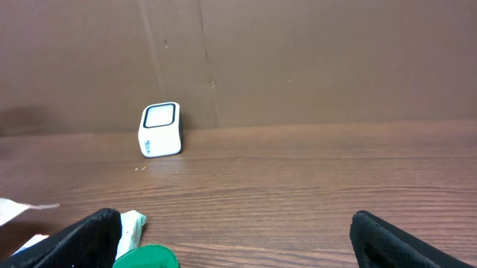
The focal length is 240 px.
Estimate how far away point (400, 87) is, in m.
0.540
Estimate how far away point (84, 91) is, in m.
0.693
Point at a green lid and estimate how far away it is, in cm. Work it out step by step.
Pixel: (153, 256)
Endpoints: (121, 256), (175, 256)
Size in pixels = 175 − 121 = 54 px
True size ≈ 4.8 cm
Depth = focal length × true size ÷ size in pixels = 240 × 4.8 ÷ 54 = 21.3 cm
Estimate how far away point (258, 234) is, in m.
0.315
